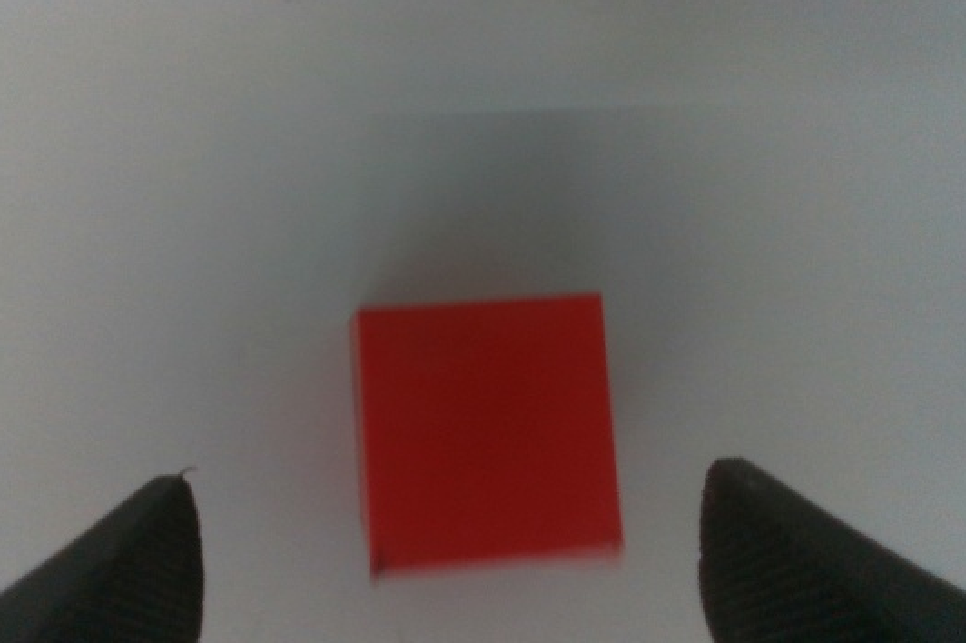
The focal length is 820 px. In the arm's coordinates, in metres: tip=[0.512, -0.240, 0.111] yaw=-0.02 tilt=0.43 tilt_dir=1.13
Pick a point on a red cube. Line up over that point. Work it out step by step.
Red cube: at (483, 435)
Going straight down, the gripper lands at: (404, 478)
Error right in the image ≈ 0.016 m
Error up in the image ≈ 0.008 m
Image right, in the arm's axes = (cos(yaw), sin(yaw)) = (cos(-0.02), sin(-0.02)) = (1.000, -0.020)
Image up, in the arm's axes = (-sin(yaw), cos(yaw)) = (0.020, 1.000)
Move = error right × image right + error up × image up = 0.016 × (1.000, -0.020) + 0.008 × (0.020, 1.000) = (0.016, 0.008) m
Goal = tip + move = (0.512, -0.240) + (0.016, 0.008) = (0.528, -0.232) m
Length of the move = √(0.016² + 0.008²) = 0.018 m
Lined up before moving (within 0.02 m)? 0.018 < 0.02, so yes
